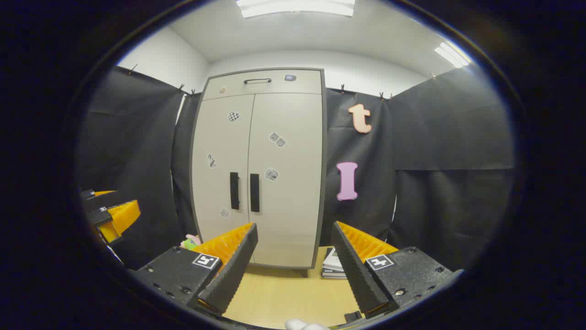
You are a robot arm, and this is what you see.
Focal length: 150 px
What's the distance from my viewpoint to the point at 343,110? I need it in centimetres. Approx. 105.7 cm
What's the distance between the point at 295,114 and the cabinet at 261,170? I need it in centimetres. Approx. 25.4 cm
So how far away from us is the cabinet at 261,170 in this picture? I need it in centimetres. Approx. 49.3 cm
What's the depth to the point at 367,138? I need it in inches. Approx. 40.9 in
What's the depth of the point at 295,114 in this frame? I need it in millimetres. Approx. 489 mm
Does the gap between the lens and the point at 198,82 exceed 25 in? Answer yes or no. Yes
